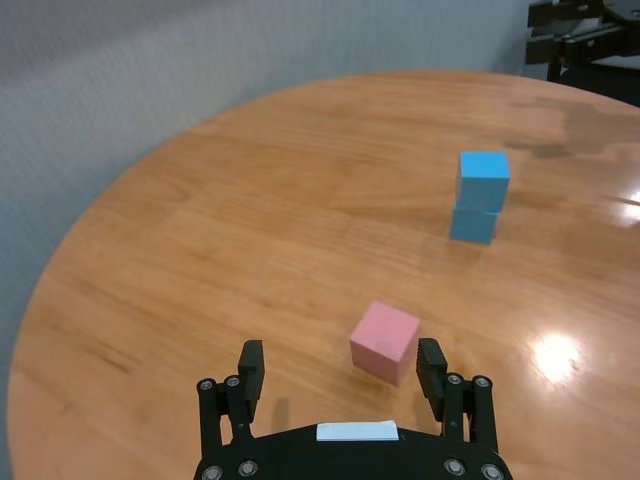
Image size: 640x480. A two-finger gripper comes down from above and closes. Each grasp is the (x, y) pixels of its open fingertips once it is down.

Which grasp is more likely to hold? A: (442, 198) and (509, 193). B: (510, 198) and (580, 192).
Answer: A

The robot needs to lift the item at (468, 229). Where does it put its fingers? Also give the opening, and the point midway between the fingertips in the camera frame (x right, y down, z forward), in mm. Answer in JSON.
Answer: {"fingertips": [[438, 197], [517, 202]], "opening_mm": 54, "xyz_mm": [117, -32, 283]}

